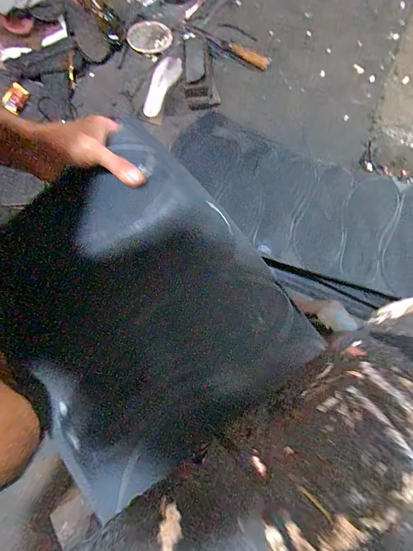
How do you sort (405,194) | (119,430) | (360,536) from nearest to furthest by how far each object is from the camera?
1. (360,536)
2. (119,430)
3. (405,194)

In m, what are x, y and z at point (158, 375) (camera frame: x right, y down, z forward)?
(-0.051, 0.107, 0.325)

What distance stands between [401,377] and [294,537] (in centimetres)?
10.8

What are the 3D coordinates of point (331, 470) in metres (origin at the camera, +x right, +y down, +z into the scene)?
(0.067, 0.105, 0.163)

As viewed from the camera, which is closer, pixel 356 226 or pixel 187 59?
pixel 356 226

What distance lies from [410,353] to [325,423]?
7.4cm

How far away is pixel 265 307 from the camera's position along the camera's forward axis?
0.320 meters

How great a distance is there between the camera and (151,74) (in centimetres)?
90.3

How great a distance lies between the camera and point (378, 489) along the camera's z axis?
0.155 metres

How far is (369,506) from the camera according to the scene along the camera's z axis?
0.152 meters

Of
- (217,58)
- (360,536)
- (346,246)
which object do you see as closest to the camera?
(360,536)

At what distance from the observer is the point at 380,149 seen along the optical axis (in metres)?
0.881

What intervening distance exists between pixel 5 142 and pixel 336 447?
409mm

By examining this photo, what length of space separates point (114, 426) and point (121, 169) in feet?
0.861

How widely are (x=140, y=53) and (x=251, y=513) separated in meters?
1.096

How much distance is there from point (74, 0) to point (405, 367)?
4.221 feet

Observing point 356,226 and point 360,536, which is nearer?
point 360,536

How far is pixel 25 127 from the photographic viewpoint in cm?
32.0

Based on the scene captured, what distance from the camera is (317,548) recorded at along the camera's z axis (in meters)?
0.146

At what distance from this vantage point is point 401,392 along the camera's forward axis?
0.586 ft

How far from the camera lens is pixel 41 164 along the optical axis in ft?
1.096

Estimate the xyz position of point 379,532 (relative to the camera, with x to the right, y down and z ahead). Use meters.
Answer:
(0.085, 0.127, 0.149)

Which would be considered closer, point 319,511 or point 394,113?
point 319,511
